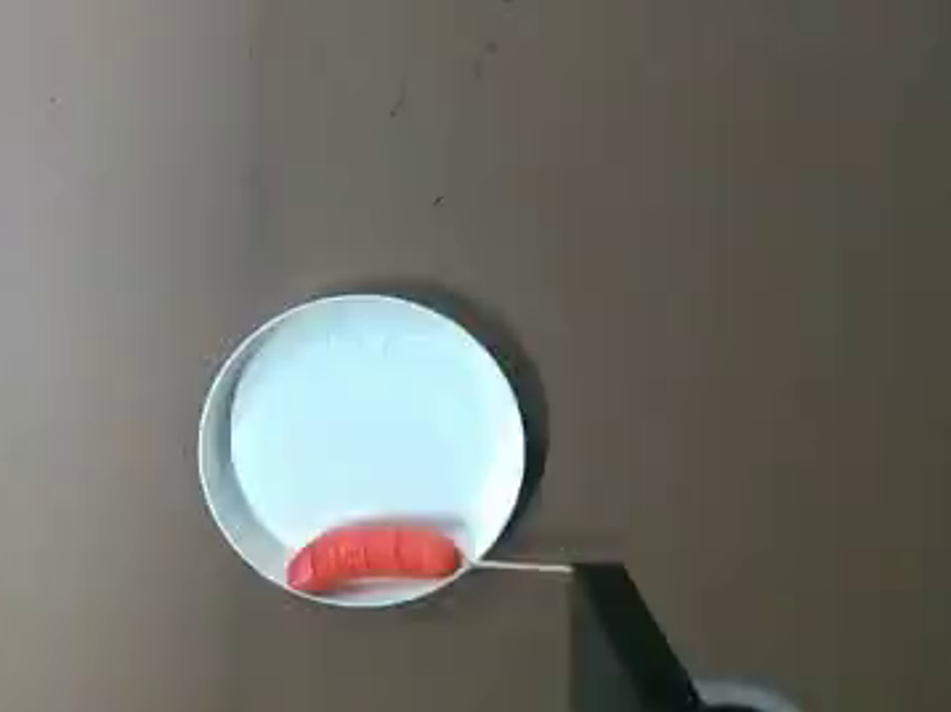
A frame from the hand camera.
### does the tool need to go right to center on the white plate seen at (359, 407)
yes

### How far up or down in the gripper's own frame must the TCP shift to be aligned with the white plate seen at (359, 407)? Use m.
0.107 down

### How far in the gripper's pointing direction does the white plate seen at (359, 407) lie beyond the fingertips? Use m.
0.424

